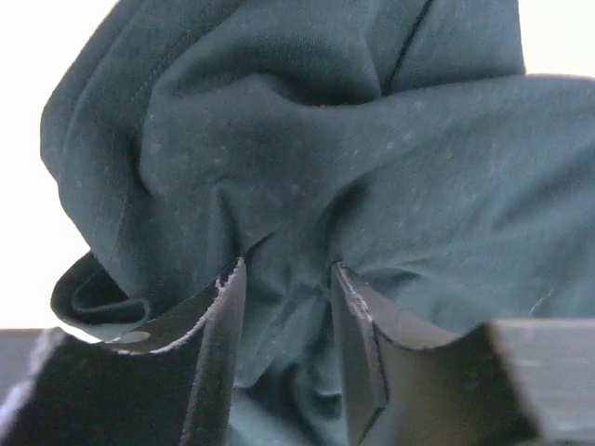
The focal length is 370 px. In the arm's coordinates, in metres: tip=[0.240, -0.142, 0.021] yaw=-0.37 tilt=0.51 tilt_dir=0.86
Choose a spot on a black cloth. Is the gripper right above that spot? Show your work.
Black cloth: at (378, 137)
Where the gripper would land: (290, 269)
Error right in the picture ≈ 0.032 m
Error up in the picture ≈ 0.053 m
Picture right, in the arm's axes = (cos(yaw), sin(yaw)) = (cos(-0.37), sin(-0.37)) = (0.932, -0.362)
Picture up, in the arm's axes = (-sin(yaw), cos(yaw)) = (0.362, 0.932)
Move = error right · picture right + error up · picture up = 0.032 · (0.932, -0.362) + 0.053 · (0.362, 0.932) = (0.049, 0.038) m
New position = tip + move = (0.240, -0.142) + (0.049, 0.038) = (0.289, -0.104) m
Length of the move = √(0.049² + 0.038²) = 0.062 m
Lined up (within 0.02 m)? 0.062 ≥ 0.02, so no
